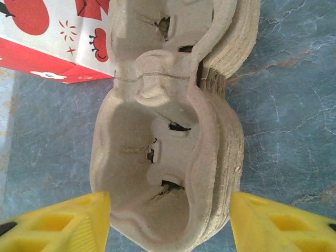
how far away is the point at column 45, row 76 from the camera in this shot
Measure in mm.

261mm or so.

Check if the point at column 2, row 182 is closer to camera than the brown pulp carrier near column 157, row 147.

no

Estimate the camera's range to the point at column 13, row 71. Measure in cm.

That's 49.7cm.

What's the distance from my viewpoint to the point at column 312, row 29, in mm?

152mm, roughly.

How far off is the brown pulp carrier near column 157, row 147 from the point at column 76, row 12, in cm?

That's roughly 17.1cm.

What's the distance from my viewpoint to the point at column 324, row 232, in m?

About 0.060m from the camera.

